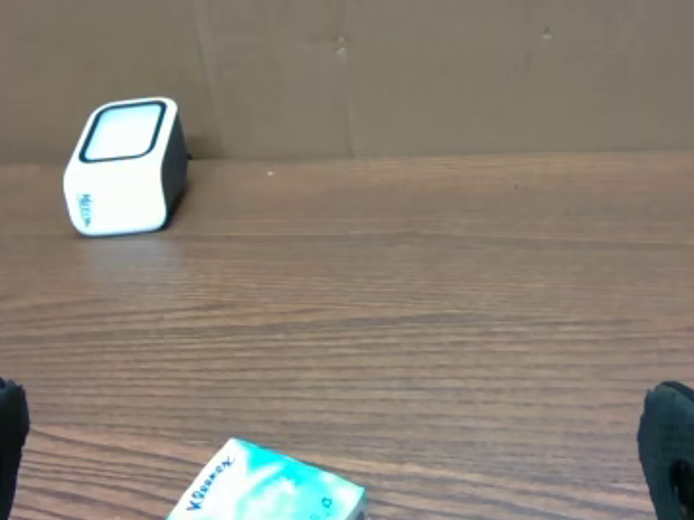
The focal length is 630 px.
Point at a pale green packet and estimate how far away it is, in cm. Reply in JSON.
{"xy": [257, 492], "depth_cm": 26.5}
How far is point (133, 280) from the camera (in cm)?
49.0
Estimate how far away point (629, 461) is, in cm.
28.9
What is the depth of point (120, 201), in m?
0.54
